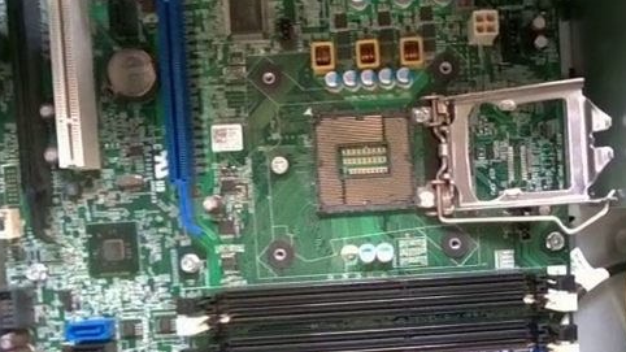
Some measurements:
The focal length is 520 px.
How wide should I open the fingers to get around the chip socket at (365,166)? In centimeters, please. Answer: 4.0 centimeters
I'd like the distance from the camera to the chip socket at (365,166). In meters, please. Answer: 0.219 meters
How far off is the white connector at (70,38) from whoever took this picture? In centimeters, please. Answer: 20.4 centimeters
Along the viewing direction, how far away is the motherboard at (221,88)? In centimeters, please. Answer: 21.9 centimeters
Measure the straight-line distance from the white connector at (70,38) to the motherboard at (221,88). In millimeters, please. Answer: 61 millimeters
